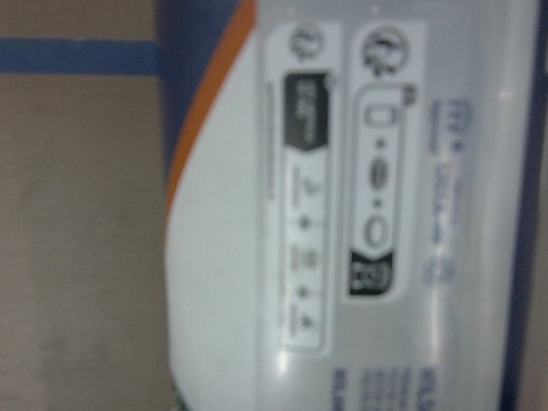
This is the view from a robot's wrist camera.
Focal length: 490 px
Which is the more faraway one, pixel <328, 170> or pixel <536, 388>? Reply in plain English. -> Pixel <536, 388> is more distant.
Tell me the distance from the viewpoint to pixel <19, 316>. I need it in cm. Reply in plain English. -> I'd estimate 16.3 cm.
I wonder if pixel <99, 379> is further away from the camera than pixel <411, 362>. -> yes
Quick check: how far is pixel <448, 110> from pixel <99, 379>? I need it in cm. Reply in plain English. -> I get 14.6 cm.
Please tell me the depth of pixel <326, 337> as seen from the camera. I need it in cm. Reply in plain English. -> I'd say 8.2 cm.
